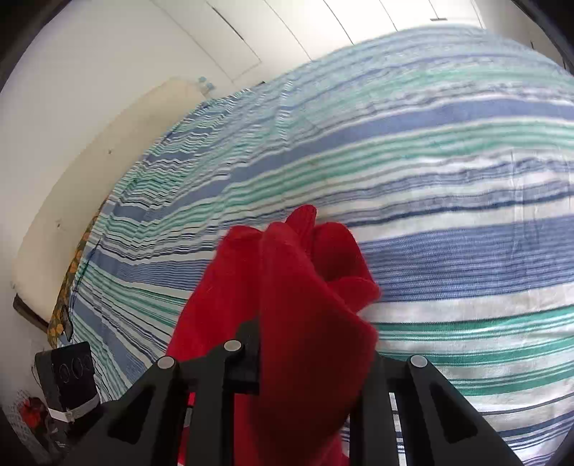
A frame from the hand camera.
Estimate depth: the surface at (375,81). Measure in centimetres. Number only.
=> 35.2
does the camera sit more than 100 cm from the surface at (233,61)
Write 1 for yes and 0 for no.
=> 1
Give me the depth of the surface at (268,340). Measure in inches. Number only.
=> 3.1
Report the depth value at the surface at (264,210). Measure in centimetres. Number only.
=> 29.3
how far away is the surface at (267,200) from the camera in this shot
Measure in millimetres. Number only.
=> 304
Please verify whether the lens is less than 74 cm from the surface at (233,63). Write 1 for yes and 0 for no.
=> 0
